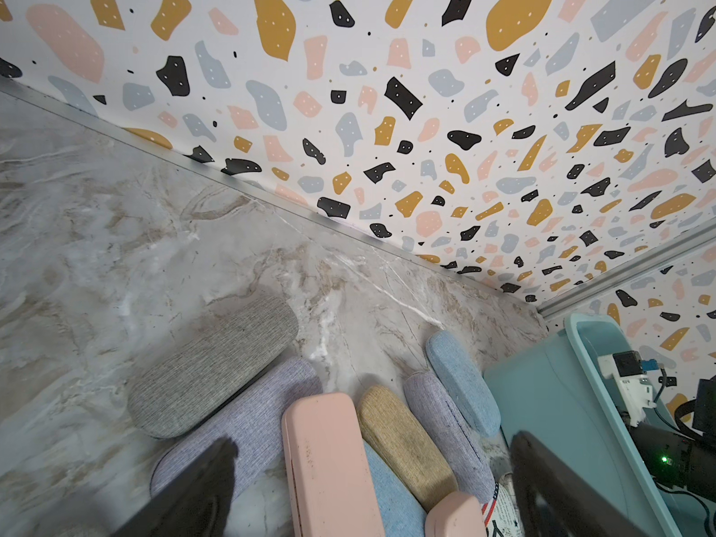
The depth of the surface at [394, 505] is 29 centimeters.
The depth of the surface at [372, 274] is 48 centimeters.
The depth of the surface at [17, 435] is 21 centimeters.
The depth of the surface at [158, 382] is 24 centimeters.
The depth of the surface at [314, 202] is 49 centimeters.
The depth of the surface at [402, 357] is 43 centimeters.
